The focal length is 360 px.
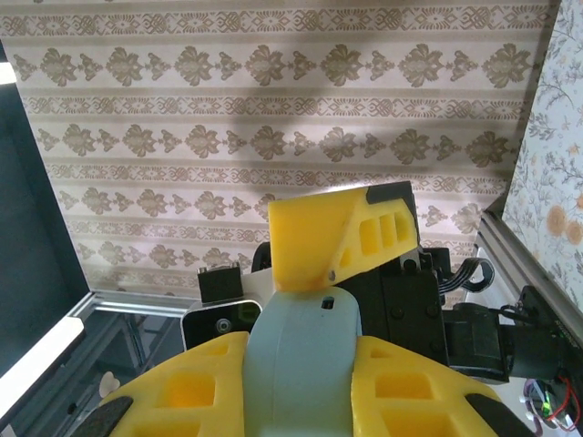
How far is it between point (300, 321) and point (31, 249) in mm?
3598

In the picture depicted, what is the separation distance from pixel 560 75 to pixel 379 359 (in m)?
0.56

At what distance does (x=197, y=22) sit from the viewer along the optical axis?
62.0cm

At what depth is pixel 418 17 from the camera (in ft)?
1.88

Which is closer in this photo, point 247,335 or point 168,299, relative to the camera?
point 247,335

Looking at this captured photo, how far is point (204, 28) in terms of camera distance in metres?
0.62

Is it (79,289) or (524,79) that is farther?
(79,289)

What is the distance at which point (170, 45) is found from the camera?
2.111 ft

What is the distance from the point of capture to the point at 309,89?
64.4cm

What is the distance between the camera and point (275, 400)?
75mm

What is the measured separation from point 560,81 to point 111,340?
14.519ft

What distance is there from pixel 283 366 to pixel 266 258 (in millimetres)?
152

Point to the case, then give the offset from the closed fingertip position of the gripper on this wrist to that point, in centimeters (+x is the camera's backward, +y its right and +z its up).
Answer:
[301,364], offset (1.5, 0.0, 0.3)

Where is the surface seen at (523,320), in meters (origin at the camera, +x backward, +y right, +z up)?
(-0.460, 0.300, -0.134)

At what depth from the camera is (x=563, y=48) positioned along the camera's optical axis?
1.505ft

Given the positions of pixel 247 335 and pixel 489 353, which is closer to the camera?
pixel 247 335

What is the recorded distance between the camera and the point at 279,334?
0.09 metres

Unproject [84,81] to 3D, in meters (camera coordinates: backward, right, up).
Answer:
(-0.696, -0.415, 0.271)
